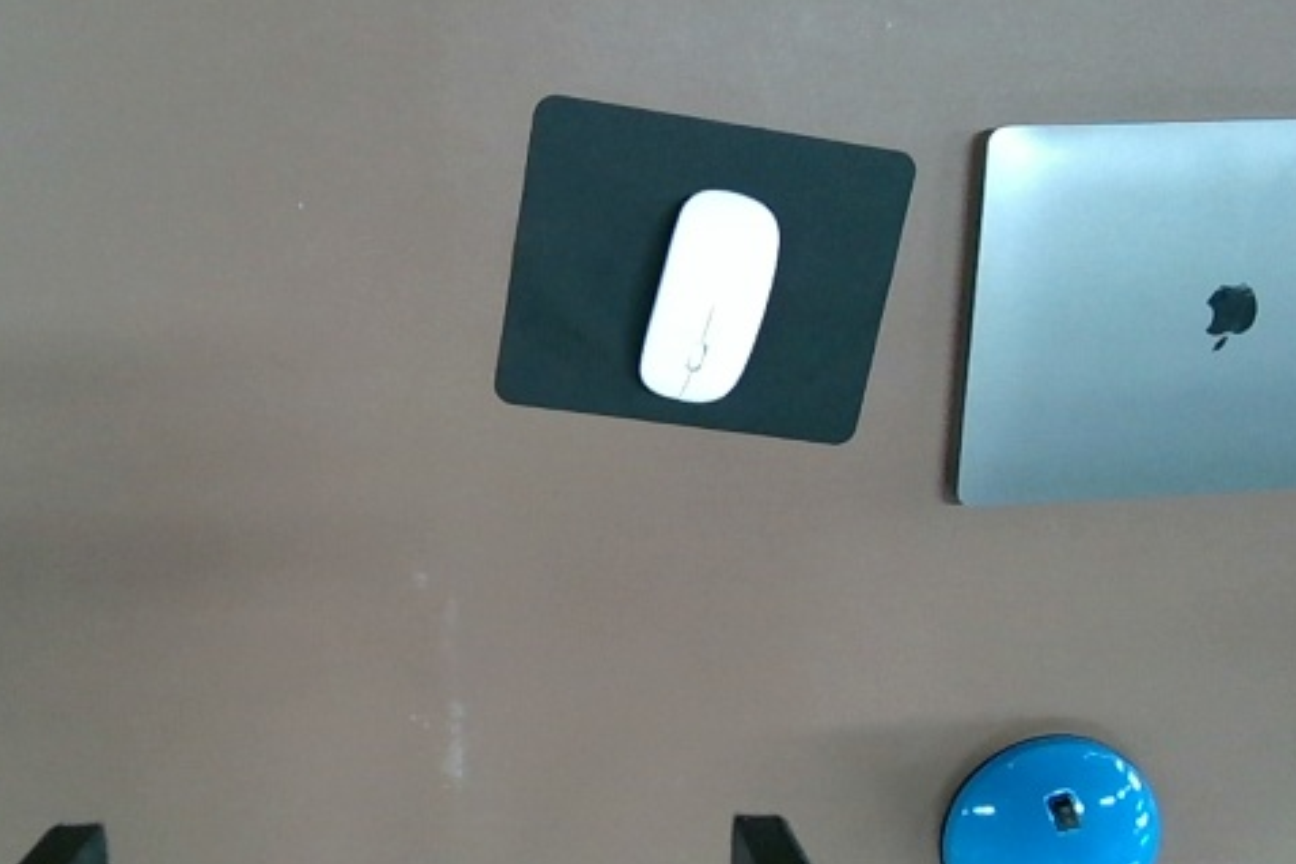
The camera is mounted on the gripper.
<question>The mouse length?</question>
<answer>~111 mm</answer>
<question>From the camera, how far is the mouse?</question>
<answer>~548 mm</answer>
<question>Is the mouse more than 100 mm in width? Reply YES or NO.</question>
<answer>NO</answer>
